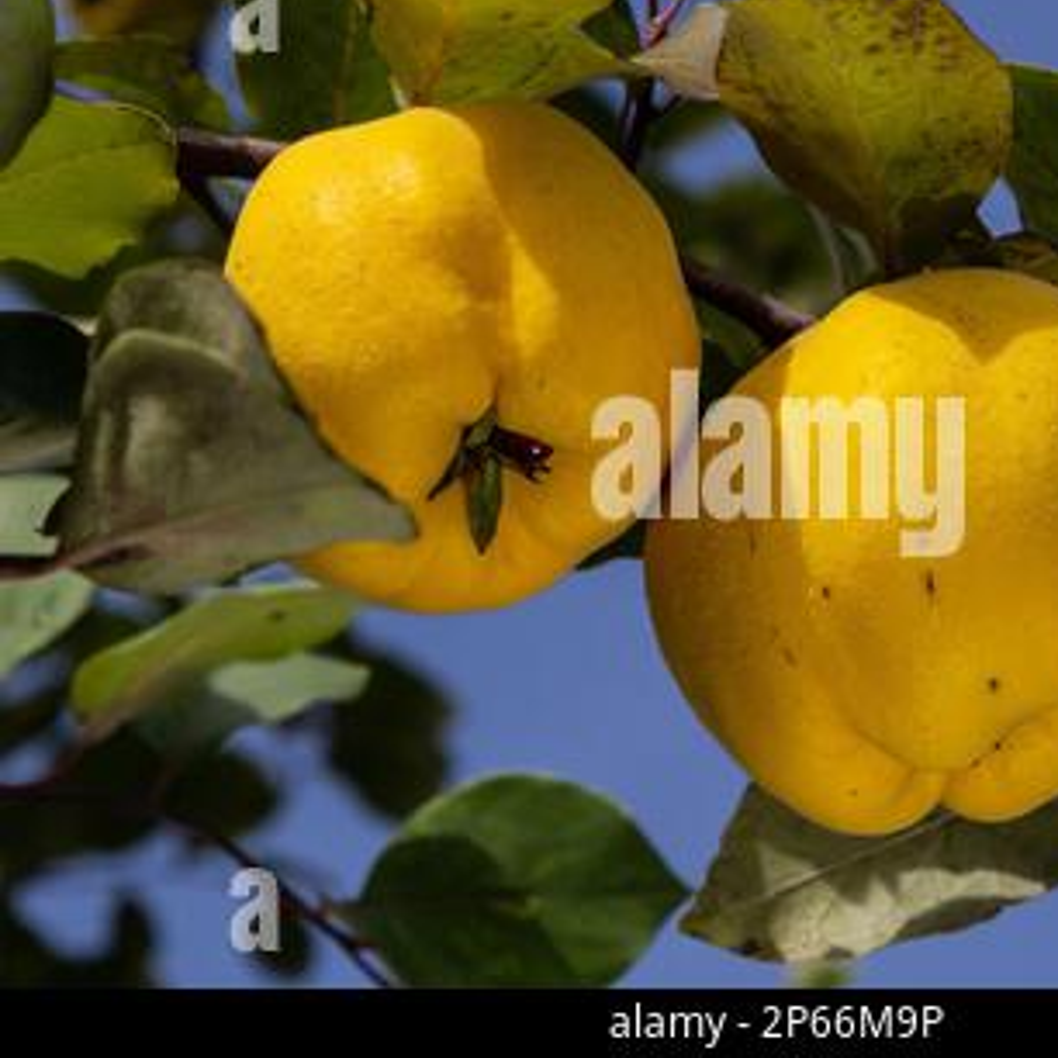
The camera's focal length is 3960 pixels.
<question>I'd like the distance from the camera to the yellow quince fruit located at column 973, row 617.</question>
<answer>Roughly 569 millimeters from the viewpoint.</answer>
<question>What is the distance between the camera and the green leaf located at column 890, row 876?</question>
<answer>Roughly 684 millimeters from the viewpoint.</answer>
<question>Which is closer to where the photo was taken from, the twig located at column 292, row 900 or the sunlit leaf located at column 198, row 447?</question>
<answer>That's the sunlit leaf.</answer>
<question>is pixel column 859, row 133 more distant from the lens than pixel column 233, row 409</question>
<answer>yes</answer>
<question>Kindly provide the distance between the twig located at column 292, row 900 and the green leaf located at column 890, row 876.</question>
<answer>Somewhere around 243 millimeters.</answer>
